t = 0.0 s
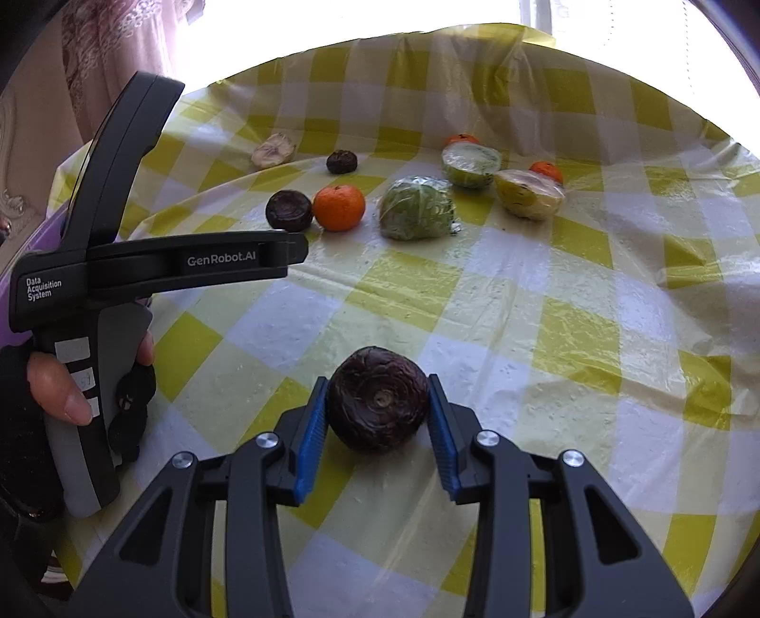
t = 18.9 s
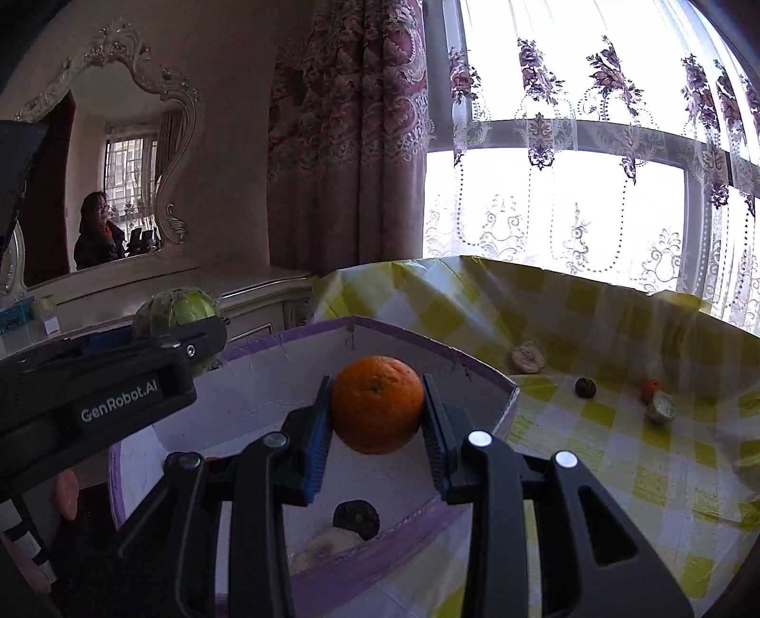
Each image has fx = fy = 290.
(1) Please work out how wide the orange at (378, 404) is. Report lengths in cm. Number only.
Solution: 3.3
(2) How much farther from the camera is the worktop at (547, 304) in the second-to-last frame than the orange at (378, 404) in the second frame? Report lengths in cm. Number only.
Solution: 6.4
